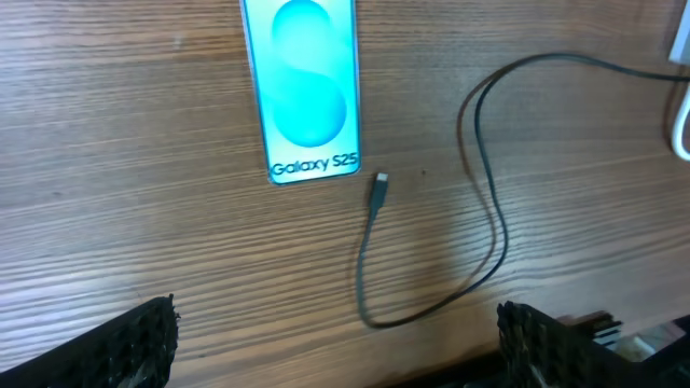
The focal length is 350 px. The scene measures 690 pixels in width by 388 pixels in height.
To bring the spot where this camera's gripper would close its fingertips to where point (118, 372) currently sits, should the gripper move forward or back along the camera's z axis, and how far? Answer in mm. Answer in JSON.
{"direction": "back", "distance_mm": 21}

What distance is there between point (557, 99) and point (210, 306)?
349 mm

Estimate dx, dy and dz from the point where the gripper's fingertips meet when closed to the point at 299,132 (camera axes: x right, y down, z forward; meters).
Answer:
(-0.032, -0.078, 0.149)

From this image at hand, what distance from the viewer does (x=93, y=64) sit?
20.2 centimetres

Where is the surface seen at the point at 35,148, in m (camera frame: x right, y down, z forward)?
(-0.188, -0.028, 0.210)

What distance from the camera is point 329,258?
301 mm

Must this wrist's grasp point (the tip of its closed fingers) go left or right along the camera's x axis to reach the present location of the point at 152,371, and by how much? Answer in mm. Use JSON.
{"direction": "left", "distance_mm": 46}

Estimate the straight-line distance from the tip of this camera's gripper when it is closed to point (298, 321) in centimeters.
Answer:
24.0

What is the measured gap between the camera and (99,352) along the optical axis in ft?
0.22

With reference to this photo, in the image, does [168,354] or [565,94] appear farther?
[565,94]

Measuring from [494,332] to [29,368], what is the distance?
436 millimetres

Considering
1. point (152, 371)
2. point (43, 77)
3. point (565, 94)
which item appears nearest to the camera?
point (152, 371)

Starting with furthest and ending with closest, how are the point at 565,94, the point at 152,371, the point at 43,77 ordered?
the point at 565,94, the point at 43,77, the point at 152,371

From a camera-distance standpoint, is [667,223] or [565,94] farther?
[667,223]

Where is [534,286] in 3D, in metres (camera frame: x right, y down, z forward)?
(0.215, 0.104, 0.397)

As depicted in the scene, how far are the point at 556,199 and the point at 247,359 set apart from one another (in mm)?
341

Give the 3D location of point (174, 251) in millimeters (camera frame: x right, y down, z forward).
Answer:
(-128, 42, 259)

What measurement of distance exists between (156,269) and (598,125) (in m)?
0.41

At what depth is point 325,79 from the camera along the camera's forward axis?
23.6 cm

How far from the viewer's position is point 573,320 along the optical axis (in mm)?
447

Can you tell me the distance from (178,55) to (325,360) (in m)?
0.29

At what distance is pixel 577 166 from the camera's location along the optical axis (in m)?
0.35

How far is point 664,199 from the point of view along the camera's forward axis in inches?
16.07

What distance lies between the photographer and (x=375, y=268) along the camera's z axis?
12.63 inches

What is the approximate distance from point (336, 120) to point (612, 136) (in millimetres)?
290

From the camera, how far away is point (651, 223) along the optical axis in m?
0.42

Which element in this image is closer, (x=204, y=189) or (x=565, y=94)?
(x=204, y=189)
